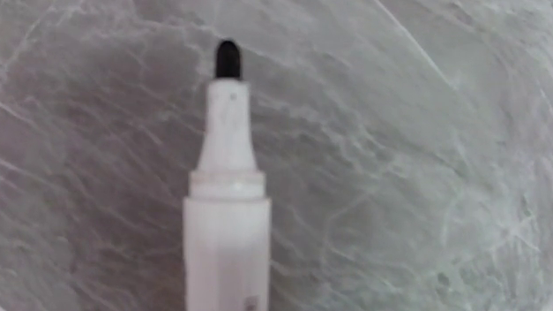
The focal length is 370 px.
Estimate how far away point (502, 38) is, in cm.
11.0
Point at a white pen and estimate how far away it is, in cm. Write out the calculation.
Position in the image: (226, 206)
Edges: (183, 235), (269, 235)
Size in the image = 269 - 183 = 86 px
True size ≈ 1.3 cm
Depth = focal length * true size / size in the image = 370 * 1.3 / 86 = 5.6 cm
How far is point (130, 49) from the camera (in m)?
0.106
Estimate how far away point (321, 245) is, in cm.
10.9
